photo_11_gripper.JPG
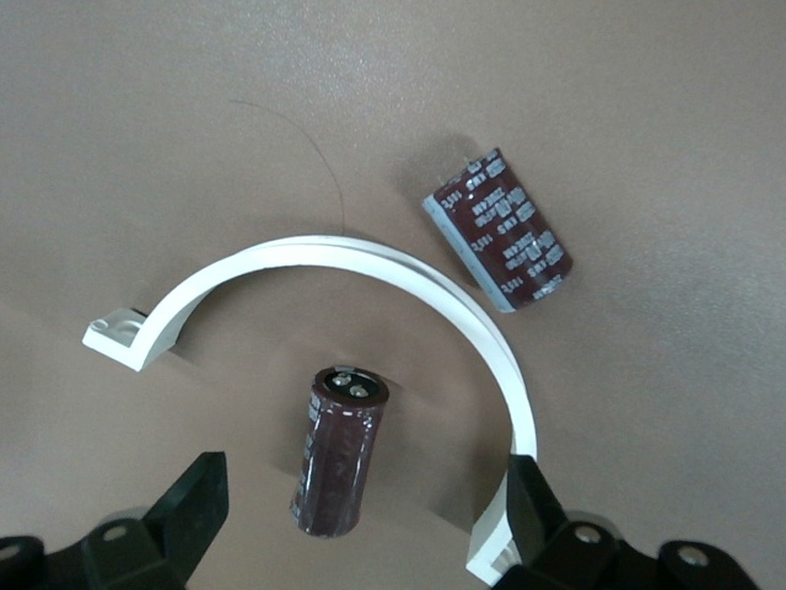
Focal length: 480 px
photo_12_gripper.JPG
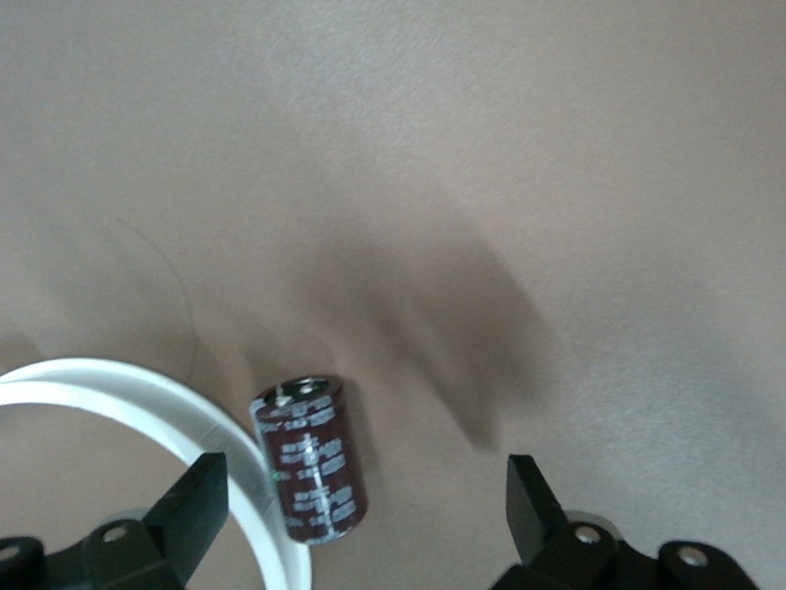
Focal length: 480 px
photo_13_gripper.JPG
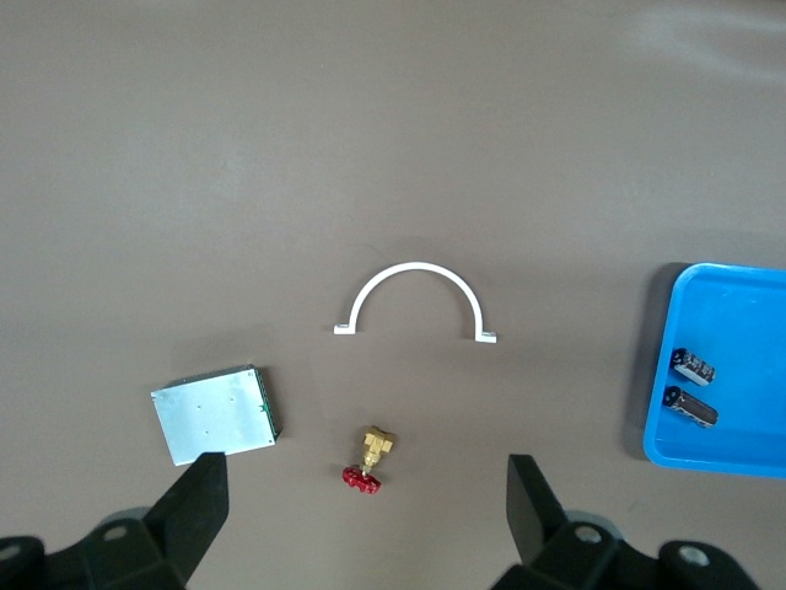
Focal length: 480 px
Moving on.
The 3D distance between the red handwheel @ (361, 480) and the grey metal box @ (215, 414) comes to 7.8 in.
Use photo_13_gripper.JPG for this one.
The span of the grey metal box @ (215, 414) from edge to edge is 5.4 in.
